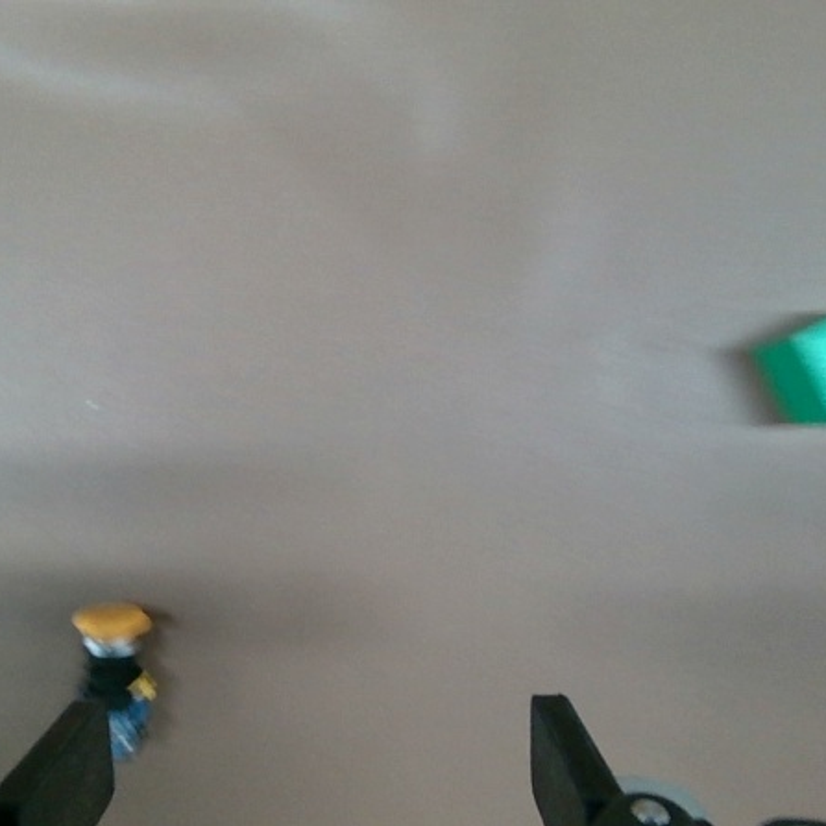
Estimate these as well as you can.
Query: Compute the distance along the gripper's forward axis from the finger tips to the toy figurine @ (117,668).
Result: 23 centimeters
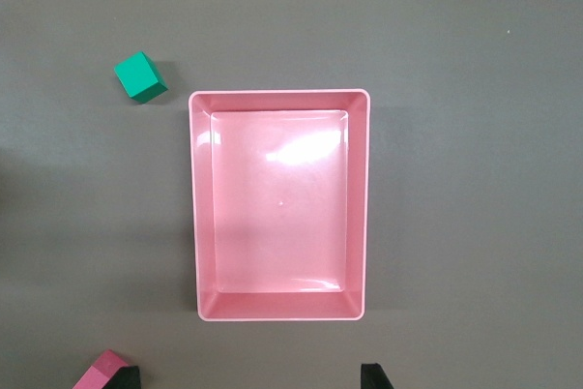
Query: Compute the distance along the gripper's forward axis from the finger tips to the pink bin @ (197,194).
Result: 38 centimeters
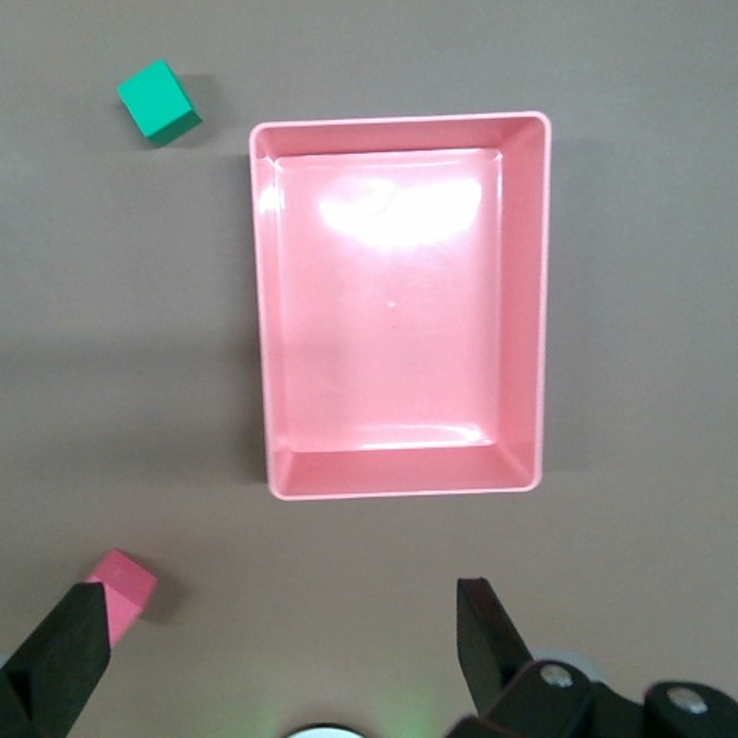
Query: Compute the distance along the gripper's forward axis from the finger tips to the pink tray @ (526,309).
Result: 38 centimeters
